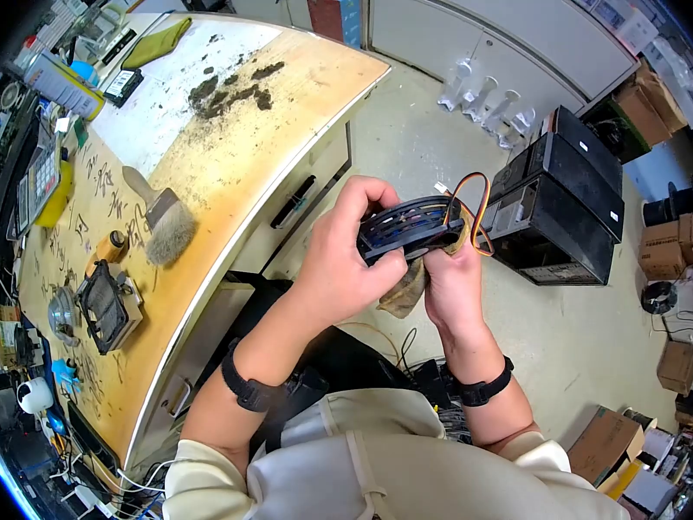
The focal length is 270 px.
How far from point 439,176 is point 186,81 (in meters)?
0.932

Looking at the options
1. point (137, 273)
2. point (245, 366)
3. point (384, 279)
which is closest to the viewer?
point (384, 279)

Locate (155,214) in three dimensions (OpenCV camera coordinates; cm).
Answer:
(-21.1, -5.3, 23.6)

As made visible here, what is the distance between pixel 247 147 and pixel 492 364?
0.346 metres

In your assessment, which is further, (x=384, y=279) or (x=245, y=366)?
(x=245, y=366)

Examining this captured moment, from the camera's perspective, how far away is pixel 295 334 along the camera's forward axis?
0.212 metres

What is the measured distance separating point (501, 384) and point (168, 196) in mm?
421

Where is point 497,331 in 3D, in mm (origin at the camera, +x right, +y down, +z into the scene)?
(624, 291, 944)

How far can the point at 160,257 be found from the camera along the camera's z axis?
8.82 inches

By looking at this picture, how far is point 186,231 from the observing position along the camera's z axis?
236mm

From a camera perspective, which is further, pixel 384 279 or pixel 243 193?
pixel 243 193

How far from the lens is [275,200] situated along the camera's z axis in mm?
393

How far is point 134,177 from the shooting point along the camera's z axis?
0.256m

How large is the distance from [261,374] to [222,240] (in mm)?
137

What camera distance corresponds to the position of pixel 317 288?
0.188 meters

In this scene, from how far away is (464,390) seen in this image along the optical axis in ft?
0.799

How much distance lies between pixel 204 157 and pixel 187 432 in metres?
0.309

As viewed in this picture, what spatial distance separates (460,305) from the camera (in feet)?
0.713

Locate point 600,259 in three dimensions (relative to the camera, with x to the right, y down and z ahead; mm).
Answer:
(773, -14, 531)

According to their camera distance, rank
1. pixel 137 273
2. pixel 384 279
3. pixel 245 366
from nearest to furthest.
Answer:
1. pixel 384 279
2. pixel 245 366
3. pixel 137 273

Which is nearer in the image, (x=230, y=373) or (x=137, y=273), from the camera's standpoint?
(x=230, y=373)

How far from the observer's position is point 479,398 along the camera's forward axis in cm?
23.3

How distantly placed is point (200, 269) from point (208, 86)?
24.5cm
